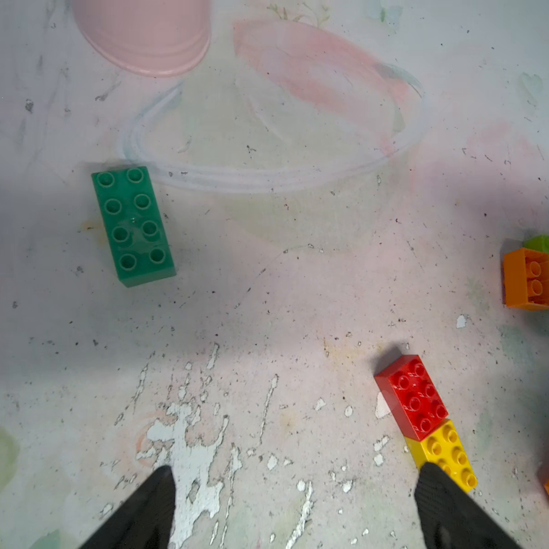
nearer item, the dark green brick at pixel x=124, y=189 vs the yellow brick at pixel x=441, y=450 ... The dark green brick.
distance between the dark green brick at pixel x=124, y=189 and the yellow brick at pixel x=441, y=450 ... 26.8 cm.
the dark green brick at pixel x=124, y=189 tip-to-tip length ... 6.7 cm.
